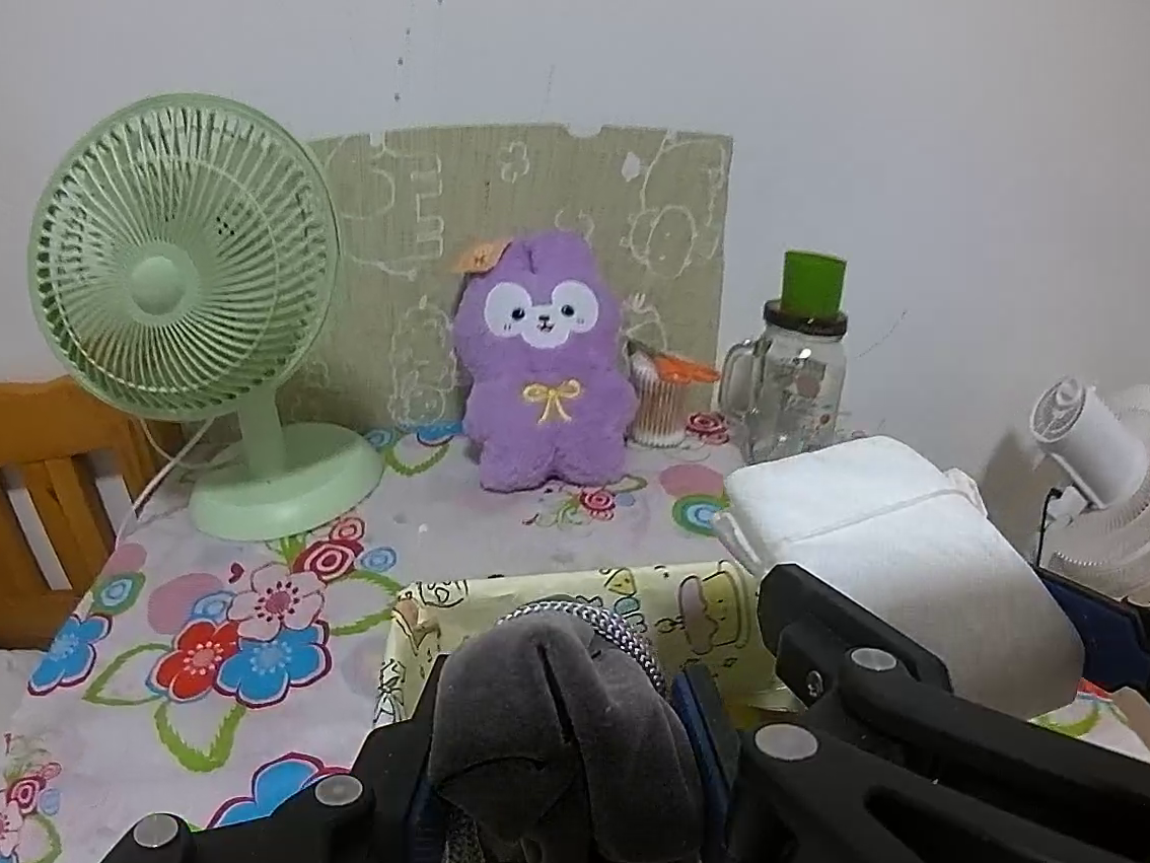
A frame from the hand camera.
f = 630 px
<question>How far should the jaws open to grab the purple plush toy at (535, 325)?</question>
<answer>0.119 m</answer>
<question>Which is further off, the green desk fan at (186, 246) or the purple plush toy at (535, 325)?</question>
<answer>the purple plush toy</answer>
